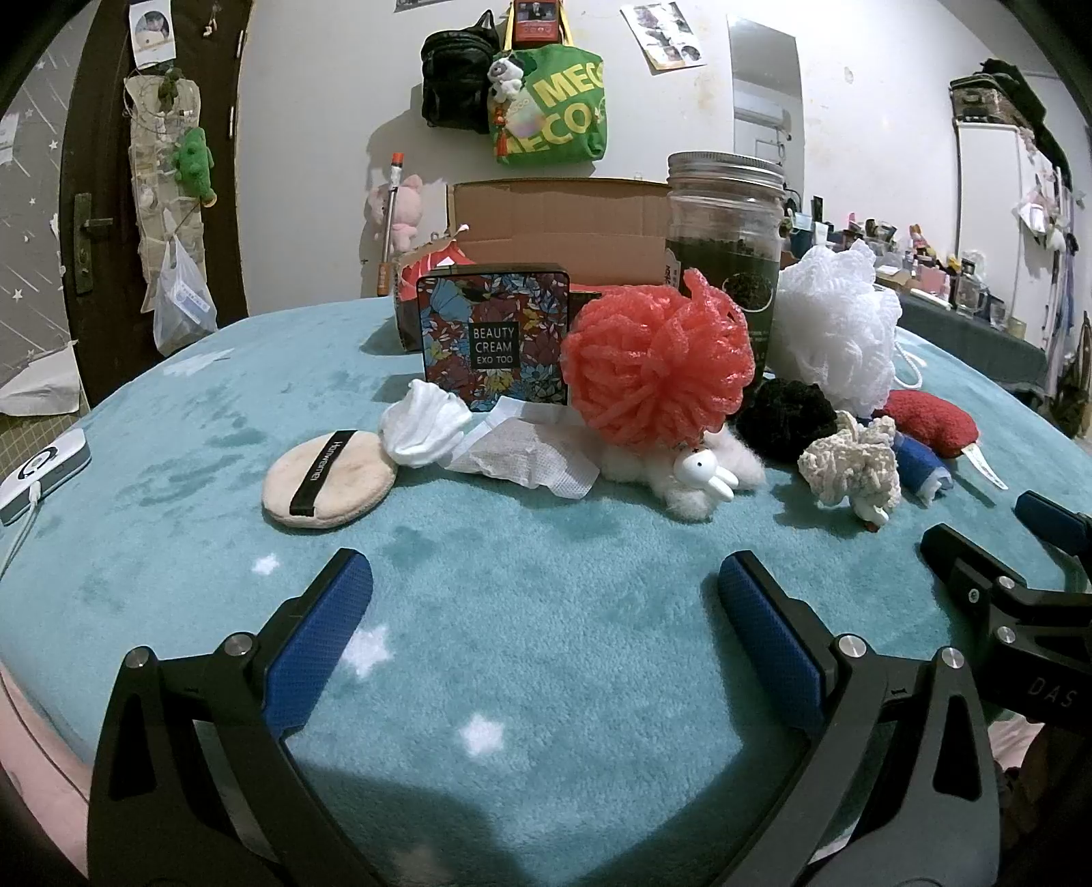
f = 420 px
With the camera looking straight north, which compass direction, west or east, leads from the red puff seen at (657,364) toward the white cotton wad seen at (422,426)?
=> West
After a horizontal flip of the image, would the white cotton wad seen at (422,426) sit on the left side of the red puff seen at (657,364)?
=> No
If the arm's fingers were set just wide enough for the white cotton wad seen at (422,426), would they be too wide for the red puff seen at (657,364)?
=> No
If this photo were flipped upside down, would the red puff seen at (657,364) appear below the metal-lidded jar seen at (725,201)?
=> No
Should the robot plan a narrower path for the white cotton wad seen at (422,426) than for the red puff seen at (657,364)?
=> Yes
